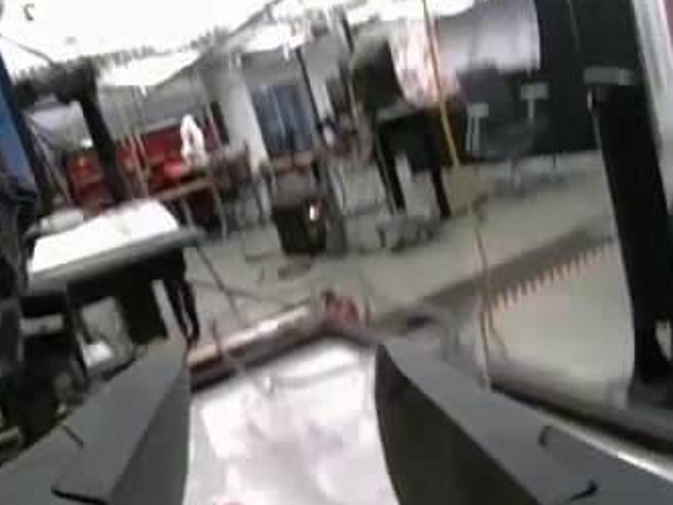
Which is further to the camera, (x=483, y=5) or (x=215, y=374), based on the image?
(x=483, y=5)

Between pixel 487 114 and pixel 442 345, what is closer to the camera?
pixel 442 345

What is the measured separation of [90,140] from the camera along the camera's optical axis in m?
1.47

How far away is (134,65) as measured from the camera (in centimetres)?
457.7

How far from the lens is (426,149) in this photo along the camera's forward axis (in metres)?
5.02

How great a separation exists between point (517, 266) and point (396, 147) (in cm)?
170.2

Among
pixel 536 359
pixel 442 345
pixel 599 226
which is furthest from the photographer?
pixel 599 226

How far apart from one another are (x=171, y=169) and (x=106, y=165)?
11.202 ft

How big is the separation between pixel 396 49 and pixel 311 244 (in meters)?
1.50

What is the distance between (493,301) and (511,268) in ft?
1.49

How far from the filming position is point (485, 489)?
0.08 metres

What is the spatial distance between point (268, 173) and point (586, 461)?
500.5 centimetres

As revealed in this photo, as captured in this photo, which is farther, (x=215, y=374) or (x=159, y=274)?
(x=159, y=274)

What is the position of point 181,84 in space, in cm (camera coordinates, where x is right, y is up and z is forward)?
(-113.9, 123.6, 471.7)

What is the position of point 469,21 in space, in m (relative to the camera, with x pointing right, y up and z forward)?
(0.927, 1.667, 4.996)

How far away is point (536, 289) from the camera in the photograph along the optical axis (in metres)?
3.26

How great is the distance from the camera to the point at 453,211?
5.10 metres

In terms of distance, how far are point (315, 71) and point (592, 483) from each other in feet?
16.41

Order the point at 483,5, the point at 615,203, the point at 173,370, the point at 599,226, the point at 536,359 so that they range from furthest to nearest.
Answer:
the point at 483,5 → the point at 599,226 → the point at 536,359 → the point at 615,203 → the point at 173,370

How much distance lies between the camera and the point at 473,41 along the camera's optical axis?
16.478ft

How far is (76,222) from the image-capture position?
4.460ft

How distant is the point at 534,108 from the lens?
5054 mm

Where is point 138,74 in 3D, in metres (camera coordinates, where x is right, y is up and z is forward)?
(-1.429, 1.296, 4.601)
